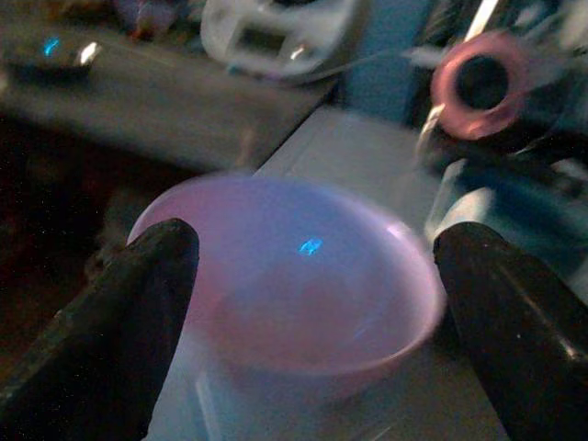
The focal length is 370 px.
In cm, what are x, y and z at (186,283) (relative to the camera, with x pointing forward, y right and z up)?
(9.1, -2.6, -1.7)

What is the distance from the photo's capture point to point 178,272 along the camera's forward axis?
8.5 centimetres

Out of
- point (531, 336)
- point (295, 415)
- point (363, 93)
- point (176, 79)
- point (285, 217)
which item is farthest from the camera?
point (363, 93)

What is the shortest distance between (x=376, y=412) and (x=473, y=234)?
124 mm

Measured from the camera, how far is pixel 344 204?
209mm

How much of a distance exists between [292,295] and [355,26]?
0.621 metres

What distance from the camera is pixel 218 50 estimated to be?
0.701m

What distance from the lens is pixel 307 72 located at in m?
0.666

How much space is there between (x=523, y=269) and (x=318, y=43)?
2.226 feet

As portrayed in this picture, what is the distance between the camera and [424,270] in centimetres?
17.2

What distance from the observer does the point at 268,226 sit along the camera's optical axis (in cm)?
21.4

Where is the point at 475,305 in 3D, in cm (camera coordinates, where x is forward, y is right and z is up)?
(8.1, 4.0, -2.0)

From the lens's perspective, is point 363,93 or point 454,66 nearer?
point 454,66

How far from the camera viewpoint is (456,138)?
0.574m

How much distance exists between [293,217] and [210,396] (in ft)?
0.332

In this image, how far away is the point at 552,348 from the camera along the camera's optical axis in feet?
0.199

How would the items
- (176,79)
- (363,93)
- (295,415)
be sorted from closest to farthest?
(295,415) < (176,79) < (363,93)

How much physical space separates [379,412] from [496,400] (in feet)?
0.379

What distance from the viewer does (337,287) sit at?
0.687 feet

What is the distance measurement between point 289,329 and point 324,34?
2.005 feet

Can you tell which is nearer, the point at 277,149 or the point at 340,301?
the point at 340,301

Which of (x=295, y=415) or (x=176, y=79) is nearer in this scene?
(x=295, y=415)

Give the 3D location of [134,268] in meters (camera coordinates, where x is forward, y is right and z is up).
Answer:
(0.071, -0.030, -0.010)
